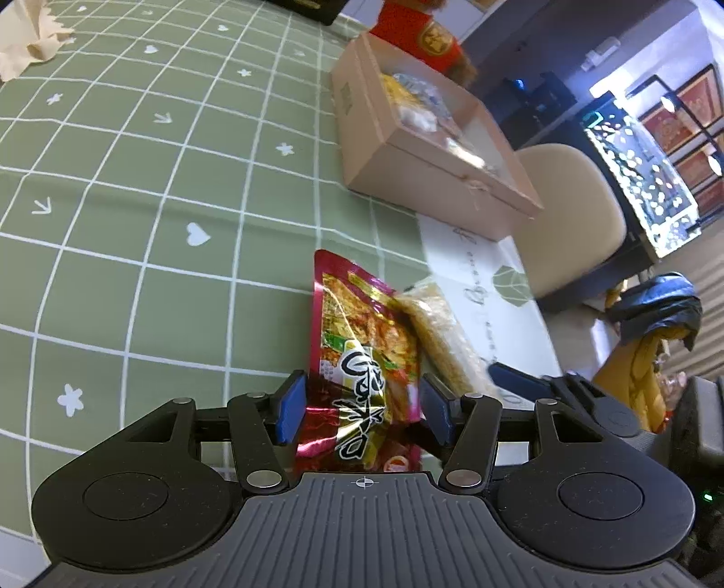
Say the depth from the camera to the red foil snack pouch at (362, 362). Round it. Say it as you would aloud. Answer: six inches
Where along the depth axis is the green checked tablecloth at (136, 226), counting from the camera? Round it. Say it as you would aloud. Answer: six inches
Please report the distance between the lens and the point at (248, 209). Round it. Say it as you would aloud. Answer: eight inches
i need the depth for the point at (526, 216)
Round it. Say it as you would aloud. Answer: twelve inches
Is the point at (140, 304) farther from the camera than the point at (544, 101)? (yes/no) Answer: no
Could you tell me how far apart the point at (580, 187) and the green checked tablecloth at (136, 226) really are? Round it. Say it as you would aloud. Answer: thirty-five inches
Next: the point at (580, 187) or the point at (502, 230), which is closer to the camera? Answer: the point at (502, 230)
